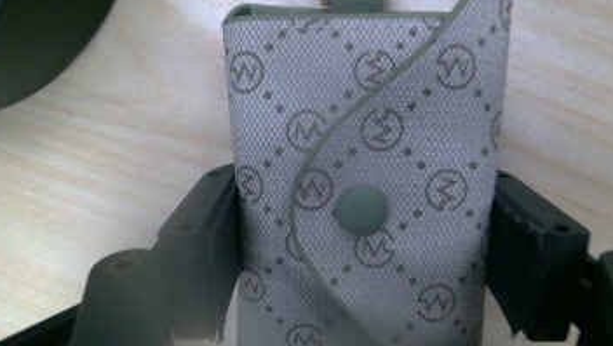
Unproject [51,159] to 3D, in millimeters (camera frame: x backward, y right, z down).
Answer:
(-116, -77, -4)

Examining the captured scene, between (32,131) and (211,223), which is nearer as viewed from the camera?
(211,223)

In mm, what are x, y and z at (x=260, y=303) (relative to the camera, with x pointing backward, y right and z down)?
(-79, -9, 27)

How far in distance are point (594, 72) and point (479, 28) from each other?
0.05 metres

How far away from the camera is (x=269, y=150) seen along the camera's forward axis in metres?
0.07

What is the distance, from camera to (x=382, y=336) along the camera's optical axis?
0.239 feet

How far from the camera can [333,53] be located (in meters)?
0.07

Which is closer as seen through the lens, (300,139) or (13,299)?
(300,139)

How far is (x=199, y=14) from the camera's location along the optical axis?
0.10m

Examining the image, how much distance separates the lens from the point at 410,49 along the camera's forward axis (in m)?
0.06

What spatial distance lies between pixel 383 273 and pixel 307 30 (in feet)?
0.15

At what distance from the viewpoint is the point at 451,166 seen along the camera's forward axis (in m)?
0.07

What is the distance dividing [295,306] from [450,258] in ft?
0.11

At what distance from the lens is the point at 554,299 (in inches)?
2.57

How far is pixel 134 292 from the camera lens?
0.195 ft

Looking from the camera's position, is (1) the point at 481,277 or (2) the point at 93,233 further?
(2) the point at 93,233

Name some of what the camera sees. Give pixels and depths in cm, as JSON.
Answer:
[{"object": "grey pouch", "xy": [361, 133], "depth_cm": 7.3}]
